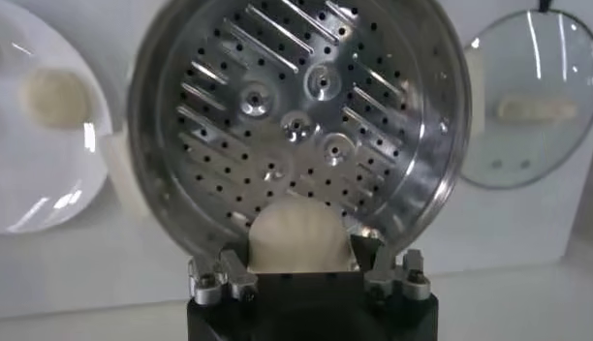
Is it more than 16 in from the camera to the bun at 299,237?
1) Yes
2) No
2)
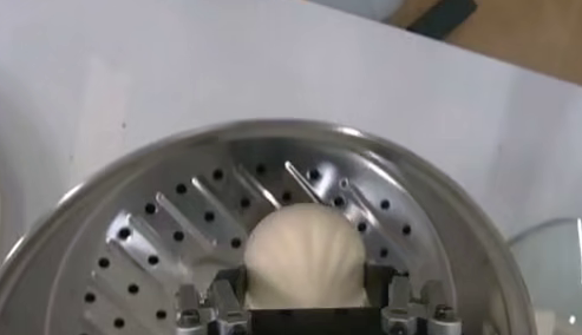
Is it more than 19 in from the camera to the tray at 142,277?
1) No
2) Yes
1)
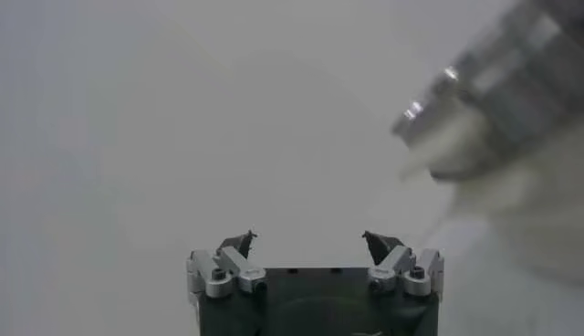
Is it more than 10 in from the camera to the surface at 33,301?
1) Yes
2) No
1)
